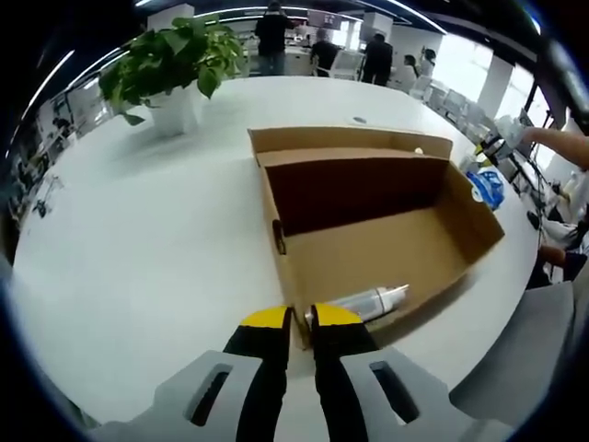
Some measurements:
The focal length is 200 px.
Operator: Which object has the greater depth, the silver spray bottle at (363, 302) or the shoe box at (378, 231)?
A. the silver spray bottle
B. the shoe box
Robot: B.
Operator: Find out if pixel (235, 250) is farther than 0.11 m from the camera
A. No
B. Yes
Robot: B.
